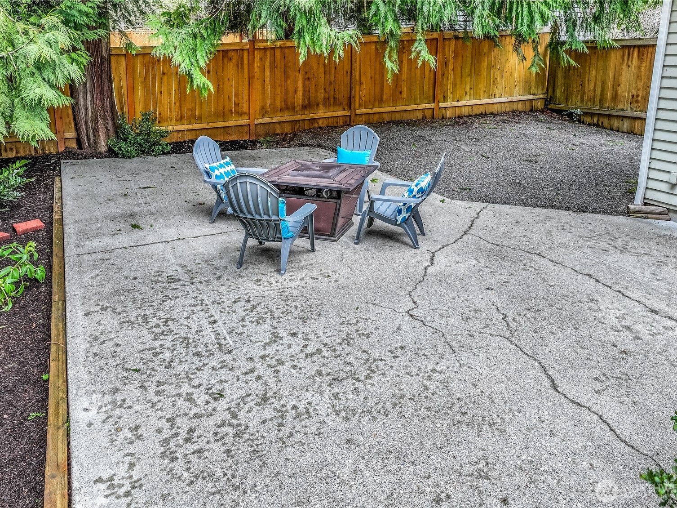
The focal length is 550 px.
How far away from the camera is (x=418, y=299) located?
4315 millimetres

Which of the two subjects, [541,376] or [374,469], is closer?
[374,469]

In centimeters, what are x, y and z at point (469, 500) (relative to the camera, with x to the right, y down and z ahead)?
(56, 105, 235)

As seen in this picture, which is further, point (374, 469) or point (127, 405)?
point (127, 405)

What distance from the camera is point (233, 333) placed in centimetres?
376

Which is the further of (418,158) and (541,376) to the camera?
(418,158)

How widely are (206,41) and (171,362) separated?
5.17 meters

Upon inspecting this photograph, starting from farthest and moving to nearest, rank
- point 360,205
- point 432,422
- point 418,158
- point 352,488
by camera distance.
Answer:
point 418,158 > point 360,205 > point 432,422 > point 352,488

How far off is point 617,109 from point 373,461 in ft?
36.0

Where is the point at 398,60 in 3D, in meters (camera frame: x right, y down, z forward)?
(1.21, -3.92, 11.14)

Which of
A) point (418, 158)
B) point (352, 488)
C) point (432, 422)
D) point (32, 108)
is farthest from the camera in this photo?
point (418, 158)

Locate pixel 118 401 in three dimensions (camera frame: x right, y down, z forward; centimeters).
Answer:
(-121, 81, 300)

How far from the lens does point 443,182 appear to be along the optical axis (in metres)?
8.01

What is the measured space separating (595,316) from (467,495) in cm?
221

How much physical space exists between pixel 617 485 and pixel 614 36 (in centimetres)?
1333

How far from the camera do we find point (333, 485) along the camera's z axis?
2.42 meters

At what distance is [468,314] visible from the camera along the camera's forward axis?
4074 mm

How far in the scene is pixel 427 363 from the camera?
343cm

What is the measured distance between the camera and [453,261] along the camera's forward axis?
509 cm

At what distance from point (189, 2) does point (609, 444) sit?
7481mm

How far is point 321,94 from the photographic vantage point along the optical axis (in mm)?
10870

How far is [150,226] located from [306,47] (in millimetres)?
3038

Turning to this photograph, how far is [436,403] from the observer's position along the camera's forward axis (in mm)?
3027
